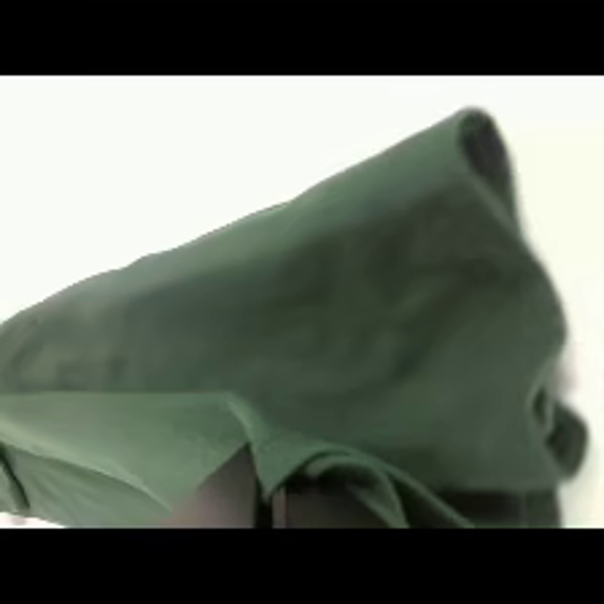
The camera is separated from the spot at pixel (x=235, y=122) by 258 millimetres.
The spot at pixel (x=570, y=427) is at a depth of 184 millimetres.
Between the spot at pixel (x=362, y=111) and the spot at pixel (x=79, y=119), the one more in the foreground is the spot at pixel (x=362, y=111).
Straight-line distance, the spot at pixel (x=190, y=157) to the spot at pixel (x=384, y=109): 110 millimetres.
